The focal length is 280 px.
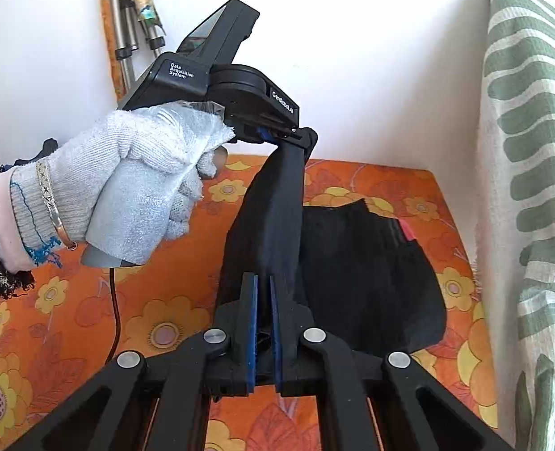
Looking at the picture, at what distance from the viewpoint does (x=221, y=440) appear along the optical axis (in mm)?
187

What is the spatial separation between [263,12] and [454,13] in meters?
0.317

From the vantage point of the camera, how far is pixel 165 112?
14.4 cm

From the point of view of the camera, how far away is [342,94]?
419mm

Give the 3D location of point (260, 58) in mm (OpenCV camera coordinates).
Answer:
(-24, -274, 396)

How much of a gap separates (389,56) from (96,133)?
1.405 feet

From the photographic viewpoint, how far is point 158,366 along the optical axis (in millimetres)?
68

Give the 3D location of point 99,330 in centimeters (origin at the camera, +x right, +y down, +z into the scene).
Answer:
(-20.8, 12.8, 26.1)

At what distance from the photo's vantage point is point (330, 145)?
0.487 meters

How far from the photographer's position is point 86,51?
39.0 cm

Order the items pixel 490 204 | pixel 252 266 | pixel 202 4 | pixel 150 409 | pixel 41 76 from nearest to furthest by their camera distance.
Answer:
pixel 150 409 < pixel 252 266 < pixel 490 204 < pixel 202 4 < pixel 41 76

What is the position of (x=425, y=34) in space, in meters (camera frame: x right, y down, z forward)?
(0.244, -0.298, 0.317)

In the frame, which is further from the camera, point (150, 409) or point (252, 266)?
point (252, 266)

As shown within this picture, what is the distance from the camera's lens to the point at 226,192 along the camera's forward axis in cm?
44.7

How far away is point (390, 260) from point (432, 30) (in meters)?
0.369

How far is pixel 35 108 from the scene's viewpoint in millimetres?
486

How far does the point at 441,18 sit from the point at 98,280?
2.137 feet

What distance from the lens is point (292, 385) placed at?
67 millimetres

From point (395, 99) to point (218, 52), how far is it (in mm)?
361

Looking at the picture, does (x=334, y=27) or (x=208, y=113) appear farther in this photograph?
(x=334, y=27)

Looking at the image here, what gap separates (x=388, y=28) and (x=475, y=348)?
45.7 centimetres

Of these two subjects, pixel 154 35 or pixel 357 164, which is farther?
pixel 357 164

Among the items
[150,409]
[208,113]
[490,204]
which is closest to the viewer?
[150,409]
